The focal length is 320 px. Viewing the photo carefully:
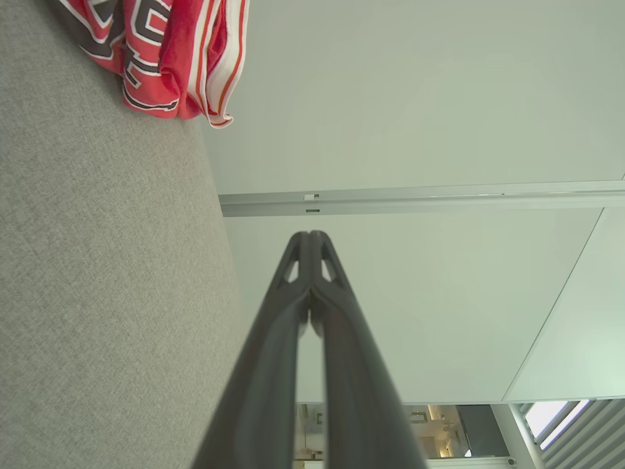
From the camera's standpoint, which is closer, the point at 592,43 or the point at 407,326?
the point at 592,43

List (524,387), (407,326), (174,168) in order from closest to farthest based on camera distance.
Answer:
(174,168), (407,326), (524,387)

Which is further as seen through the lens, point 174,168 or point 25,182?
point 174,168

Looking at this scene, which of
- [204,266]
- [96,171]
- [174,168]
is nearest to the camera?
[96,171]

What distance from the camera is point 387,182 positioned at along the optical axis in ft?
2.51

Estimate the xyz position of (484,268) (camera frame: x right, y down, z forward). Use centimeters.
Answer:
(48.8, 9.6, 91.7)

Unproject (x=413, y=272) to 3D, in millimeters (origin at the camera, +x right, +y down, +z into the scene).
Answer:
(290, 109, 931)

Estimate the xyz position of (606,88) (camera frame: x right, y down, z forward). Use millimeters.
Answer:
(595, -296, 628)

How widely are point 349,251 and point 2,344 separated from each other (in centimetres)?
79.3

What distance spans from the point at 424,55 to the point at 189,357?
0.65m

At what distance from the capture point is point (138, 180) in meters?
0.24

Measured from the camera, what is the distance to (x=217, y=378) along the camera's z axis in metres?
0.40

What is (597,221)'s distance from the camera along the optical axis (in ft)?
2.69

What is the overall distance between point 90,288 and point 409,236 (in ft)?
2.54

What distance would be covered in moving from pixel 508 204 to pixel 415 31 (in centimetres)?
46.9

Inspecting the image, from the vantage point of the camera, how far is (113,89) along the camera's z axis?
211mm

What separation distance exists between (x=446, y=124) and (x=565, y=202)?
15.02 inches

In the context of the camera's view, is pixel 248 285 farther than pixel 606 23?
Yes

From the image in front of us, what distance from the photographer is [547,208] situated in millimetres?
795

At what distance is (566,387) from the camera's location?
4.075 feet

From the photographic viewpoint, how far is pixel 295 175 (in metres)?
0.76

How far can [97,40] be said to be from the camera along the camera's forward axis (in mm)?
163

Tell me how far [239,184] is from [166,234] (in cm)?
51.1
